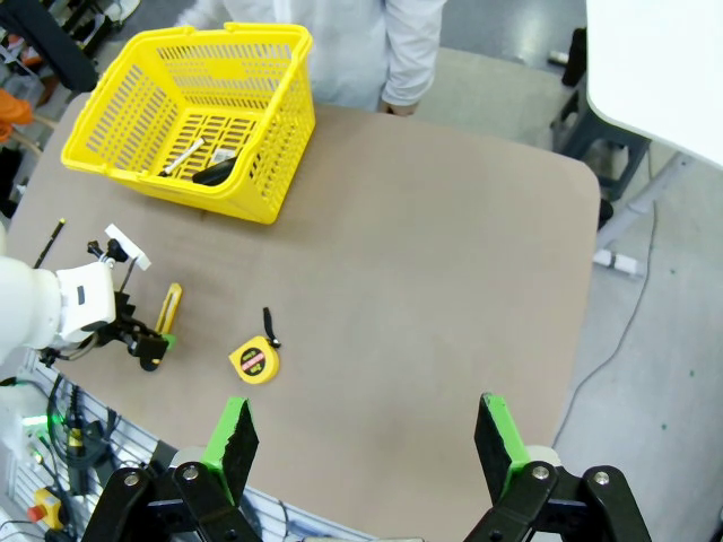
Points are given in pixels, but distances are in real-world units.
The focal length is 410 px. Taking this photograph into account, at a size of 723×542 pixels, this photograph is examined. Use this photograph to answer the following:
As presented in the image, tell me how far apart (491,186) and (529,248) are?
105 millimetres

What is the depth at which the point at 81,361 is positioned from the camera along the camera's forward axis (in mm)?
604

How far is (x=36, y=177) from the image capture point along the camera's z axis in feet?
2.464

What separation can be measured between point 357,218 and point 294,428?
1.001 ft

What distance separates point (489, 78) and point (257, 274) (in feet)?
5.351

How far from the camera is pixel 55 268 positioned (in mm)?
666

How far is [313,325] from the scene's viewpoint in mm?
554

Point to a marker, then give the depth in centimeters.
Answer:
(183, 158), 63.7 centimeters

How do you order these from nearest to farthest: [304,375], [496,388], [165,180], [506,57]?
[165,180] < [496,388] < [304,375] < [506,57]

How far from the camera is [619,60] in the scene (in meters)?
0.599

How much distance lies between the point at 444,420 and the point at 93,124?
26.57 inches

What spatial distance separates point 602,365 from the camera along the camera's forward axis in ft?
4.226

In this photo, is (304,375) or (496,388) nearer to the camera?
(496,388)

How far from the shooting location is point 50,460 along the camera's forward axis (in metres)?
0.684

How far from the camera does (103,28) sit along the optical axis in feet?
6.711

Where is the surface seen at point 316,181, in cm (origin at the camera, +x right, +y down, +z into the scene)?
(-6.8, -15.3, 60.6)

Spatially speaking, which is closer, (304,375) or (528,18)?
(304,375)

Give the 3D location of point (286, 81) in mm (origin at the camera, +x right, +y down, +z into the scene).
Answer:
(-86, -230, 429)
